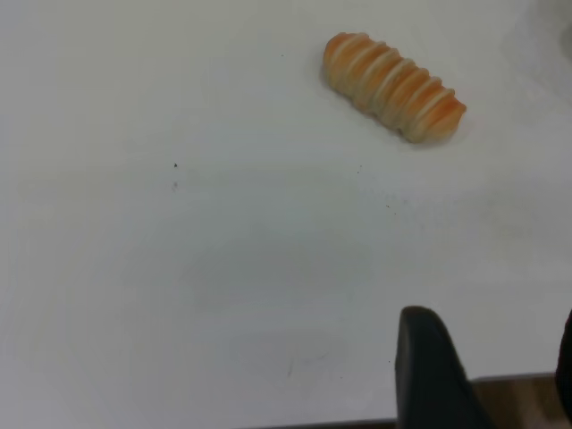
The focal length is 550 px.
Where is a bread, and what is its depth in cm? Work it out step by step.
Location: (393, 87)
Endpoints: (326, 45), (454, 132)
Apparent size = √((454 − 326)² + (132 − 45)²) = 155 px
Actual size ≈ 14.6 cm
Distance from the camera = focal length × actual size / apparent size = 550 × 14.6 / 155 = 51.8 cm
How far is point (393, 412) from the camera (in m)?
0.409
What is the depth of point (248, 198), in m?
0.484
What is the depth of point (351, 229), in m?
0.474
